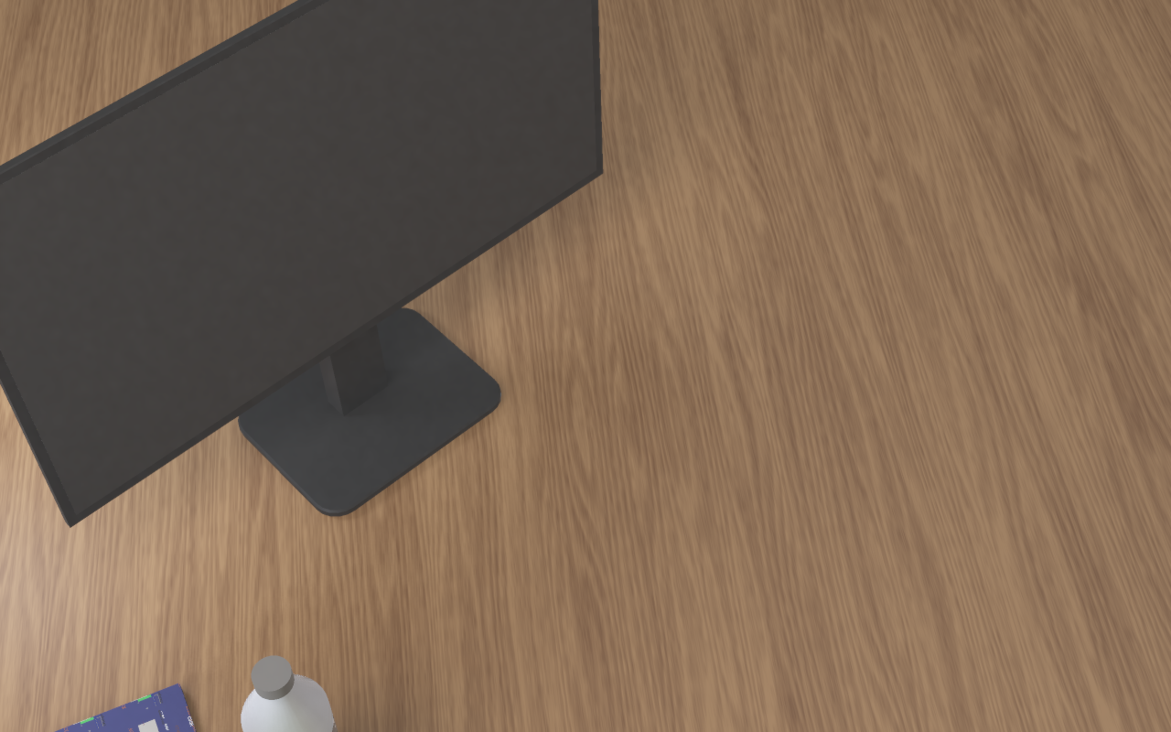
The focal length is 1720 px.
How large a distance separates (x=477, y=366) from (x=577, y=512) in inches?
7.78

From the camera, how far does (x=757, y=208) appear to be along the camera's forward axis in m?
1.846

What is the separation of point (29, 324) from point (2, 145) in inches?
28.31

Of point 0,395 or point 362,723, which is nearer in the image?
point 362,723

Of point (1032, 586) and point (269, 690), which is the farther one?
point (1032, 586)

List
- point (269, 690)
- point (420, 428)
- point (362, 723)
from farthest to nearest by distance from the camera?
point (420, 428), point (362, 723), point (269, 690)

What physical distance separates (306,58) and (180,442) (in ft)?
1.231

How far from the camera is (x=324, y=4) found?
131.7cm

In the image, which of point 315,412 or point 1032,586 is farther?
point 315,412

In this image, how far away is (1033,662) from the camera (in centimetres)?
149.3

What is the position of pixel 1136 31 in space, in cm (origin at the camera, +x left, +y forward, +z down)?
(-64.4, 200.8, -39.1)

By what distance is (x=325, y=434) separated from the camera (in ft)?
5.441

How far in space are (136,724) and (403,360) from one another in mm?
446

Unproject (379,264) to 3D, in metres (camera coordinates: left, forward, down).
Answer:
(0.187, 1.554, -0.091)

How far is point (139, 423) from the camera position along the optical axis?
4.763ft

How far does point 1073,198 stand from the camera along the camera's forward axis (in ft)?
6.043

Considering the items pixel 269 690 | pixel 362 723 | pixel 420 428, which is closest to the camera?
pixel 269 690

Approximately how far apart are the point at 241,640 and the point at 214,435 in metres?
0.234

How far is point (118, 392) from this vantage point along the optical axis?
1.411m

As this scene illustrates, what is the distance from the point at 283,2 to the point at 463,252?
24.28 inches

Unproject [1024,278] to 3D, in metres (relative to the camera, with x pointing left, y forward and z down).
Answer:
(-0.452, 1.772, -0.090)

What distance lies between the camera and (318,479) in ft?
5.332

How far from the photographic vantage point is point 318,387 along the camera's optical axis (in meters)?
1.695
